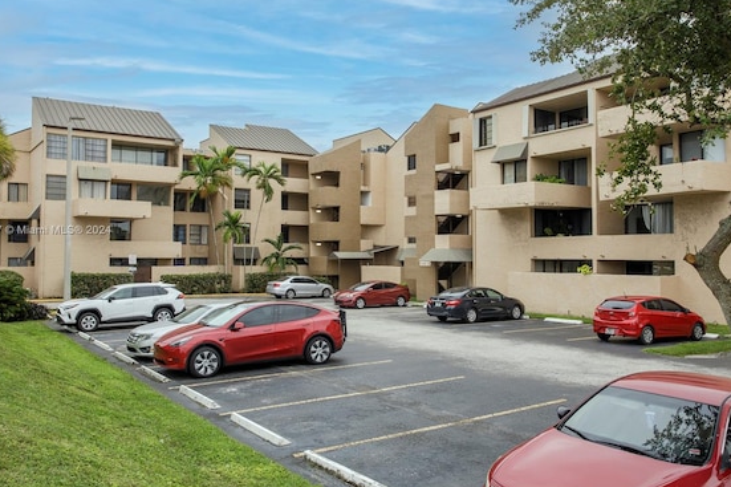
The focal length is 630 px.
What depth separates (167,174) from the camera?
136 feet

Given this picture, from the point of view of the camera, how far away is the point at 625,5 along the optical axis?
9.68 m

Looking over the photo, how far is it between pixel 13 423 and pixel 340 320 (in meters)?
9.83

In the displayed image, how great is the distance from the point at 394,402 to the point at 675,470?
6542 millimetres

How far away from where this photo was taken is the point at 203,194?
4317cm

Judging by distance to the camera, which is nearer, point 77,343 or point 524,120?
point 77,343

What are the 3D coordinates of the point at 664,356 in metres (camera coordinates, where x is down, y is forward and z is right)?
(3.11, 17.42, 8.25)

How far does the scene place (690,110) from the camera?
9.76 metres

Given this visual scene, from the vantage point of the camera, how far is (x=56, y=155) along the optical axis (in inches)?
1468

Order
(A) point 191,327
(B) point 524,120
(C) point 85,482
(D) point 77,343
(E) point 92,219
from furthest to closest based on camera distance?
1. (E) point 92,219
2. (B) point 524,120
3. (D) point 77,343
4. (A) point 191,327
5. (C) point 85,482

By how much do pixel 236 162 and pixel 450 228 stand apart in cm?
1608

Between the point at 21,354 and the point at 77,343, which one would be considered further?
the point at 77,343

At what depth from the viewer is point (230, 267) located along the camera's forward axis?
44.5 meters

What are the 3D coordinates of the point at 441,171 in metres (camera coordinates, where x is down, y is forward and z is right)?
(-4.25, 37.17, 4.49)

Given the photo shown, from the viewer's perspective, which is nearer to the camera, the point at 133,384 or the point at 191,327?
the point at 133,384

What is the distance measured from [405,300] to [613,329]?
16067mm

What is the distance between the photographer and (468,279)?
36.8 meters

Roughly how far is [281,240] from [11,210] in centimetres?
1749

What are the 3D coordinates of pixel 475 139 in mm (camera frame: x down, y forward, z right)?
(-5790, 35008, 6158)

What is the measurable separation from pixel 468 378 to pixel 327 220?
117 ft

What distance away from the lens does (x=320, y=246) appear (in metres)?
48.6

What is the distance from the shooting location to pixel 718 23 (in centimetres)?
894

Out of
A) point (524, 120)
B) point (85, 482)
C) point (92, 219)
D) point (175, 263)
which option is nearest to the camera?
point (85, 482)
